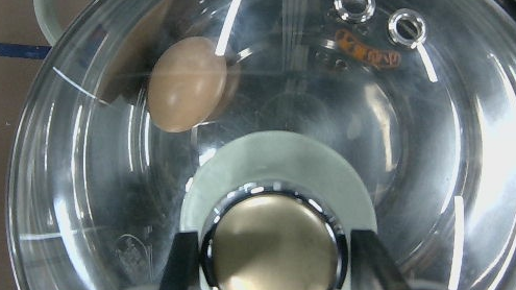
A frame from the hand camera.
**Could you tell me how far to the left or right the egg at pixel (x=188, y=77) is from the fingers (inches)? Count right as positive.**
-1.6

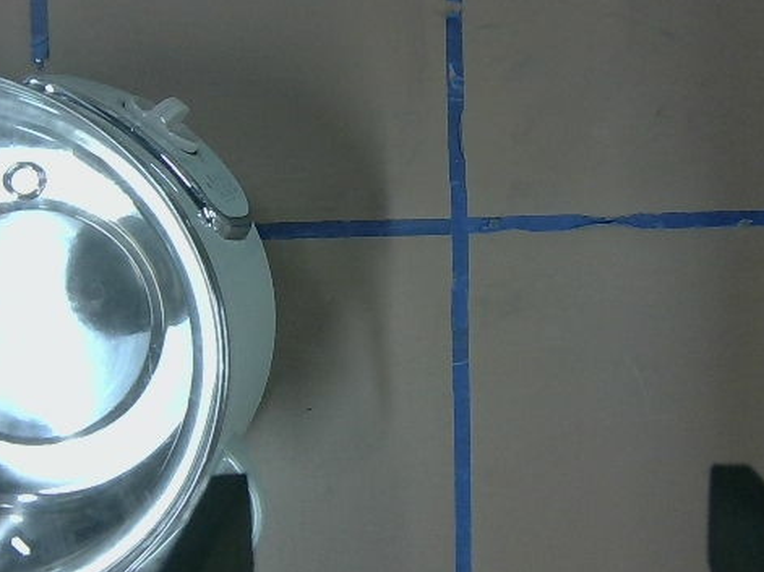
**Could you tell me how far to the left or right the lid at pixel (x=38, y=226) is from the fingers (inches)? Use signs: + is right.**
-8.5

